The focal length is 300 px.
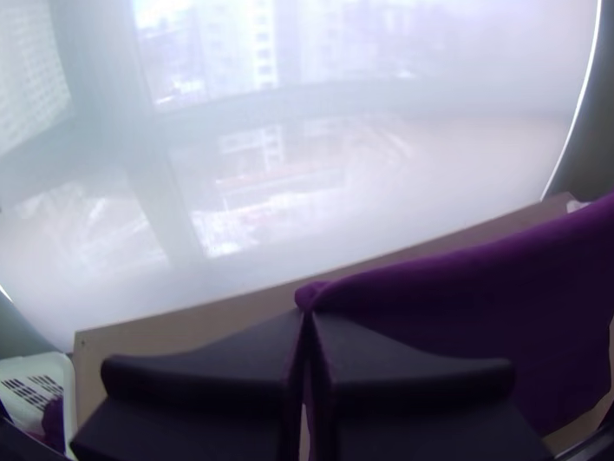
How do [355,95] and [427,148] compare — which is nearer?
[355,95]

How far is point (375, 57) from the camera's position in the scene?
463mm

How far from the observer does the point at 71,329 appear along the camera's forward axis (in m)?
0.655

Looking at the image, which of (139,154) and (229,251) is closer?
(139,154)

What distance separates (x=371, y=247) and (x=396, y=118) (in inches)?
14.88

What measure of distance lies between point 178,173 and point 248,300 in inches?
10.16

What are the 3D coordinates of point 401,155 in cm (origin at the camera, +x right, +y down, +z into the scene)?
(21.1, -16.8, 63.5)

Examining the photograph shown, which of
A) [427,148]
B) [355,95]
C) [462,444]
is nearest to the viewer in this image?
[462,444]

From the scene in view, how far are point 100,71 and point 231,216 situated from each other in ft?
1.254

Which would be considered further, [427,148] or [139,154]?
[427,148]

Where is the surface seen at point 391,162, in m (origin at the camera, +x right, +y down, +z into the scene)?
(0.189, -0.152, 0.639)

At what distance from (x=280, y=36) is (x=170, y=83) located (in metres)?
0.183

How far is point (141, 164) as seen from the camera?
1.482 feet

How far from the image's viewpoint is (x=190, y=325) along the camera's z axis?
40.0 cm

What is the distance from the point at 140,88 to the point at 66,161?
0.188 metres

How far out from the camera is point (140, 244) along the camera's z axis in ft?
1.831

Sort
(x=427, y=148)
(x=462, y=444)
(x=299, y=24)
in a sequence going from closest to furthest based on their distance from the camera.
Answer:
(x=462, y=444), (x=299, y=24), (x=427, y=148)

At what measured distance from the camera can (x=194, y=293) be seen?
28.26 inches

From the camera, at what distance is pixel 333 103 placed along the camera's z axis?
0.505m

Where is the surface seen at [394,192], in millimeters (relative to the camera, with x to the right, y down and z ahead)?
(211, -93, 702)

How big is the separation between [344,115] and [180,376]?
0.551 m

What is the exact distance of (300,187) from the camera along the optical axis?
61.0 centimetres

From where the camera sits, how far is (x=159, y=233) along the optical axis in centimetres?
55.9
